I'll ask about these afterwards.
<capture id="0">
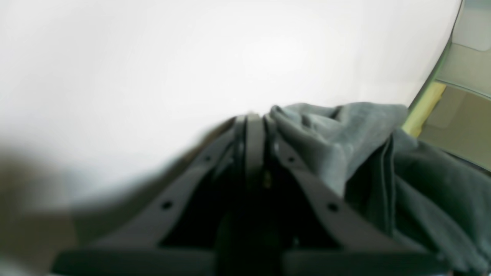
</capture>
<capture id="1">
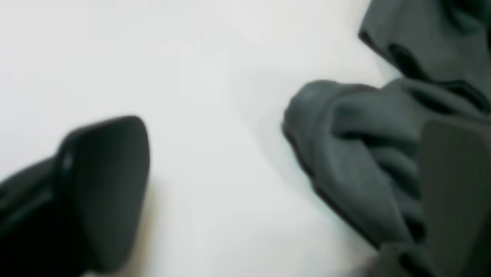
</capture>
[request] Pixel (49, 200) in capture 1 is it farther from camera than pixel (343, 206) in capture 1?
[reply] no
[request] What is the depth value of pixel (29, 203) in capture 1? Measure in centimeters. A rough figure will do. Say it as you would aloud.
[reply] seven centimetres
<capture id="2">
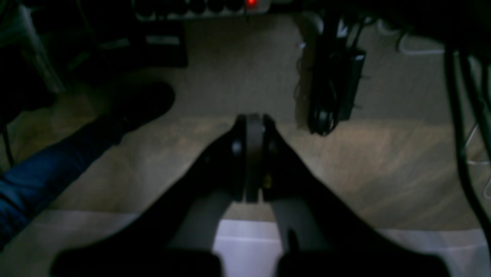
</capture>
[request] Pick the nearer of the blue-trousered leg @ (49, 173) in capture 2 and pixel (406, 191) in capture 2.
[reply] the blue-trousered leg @ (49, 173) in capture 2
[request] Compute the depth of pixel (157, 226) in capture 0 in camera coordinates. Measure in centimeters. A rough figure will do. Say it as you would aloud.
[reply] six centimetres
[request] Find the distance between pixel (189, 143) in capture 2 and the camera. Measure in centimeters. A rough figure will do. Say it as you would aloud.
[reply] eighty-eight centimetres
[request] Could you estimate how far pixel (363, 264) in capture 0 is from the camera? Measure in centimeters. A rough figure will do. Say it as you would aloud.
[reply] four centimetres
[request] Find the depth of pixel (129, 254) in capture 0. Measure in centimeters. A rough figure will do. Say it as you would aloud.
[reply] four centimetres
